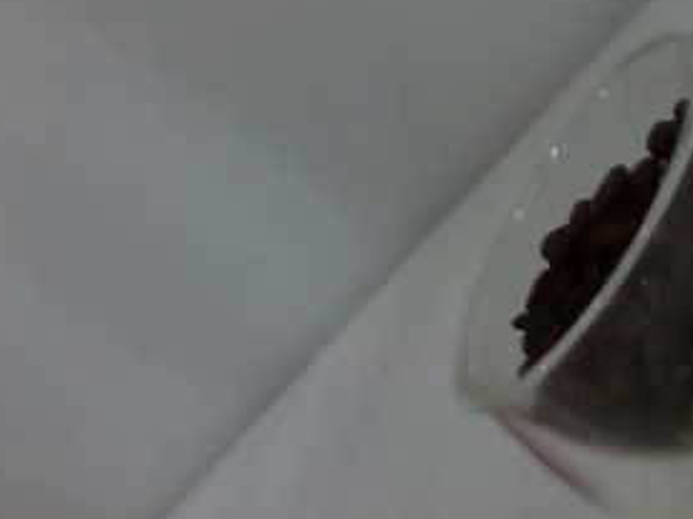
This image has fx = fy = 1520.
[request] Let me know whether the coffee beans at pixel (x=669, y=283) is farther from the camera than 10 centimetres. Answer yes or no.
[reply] Yes.
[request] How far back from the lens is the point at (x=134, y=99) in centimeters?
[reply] Around 73.1 centimetres.
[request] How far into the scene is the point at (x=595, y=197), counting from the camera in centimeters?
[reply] Around 33.4 centimetres.
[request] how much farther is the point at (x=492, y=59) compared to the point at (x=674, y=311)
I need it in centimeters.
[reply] Around 38.7 centimetres.
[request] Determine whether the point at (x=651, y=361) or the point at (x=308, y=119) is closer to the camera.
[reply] The point at (x=651, y=361).
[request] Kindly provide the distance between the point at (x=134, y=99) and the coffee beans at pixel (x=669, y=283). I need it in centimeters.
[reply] Around 48.8 centimetres.
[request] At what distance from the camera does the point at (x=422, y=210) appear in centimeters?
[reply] Around 73.7 centimetres.
